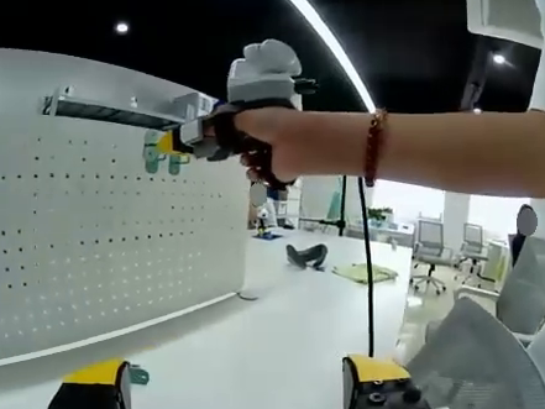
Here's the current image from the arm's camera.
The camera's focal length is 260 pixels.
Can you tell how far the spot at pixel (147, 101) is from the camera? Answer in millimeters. Somewhere near 2853 mm.
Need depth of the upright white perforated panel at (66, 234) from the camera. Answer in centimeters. 29.4 cm or so.
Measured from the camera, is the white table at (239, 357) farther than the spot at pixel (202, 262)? no
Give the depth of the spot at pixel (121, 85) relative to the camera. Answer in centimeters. That's 251.3 cm.
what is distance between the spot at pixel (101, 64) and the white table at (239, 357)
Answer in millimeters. Best guess: 3264 mm.
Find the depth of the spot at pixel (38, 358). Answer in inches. That's 8.8 in.
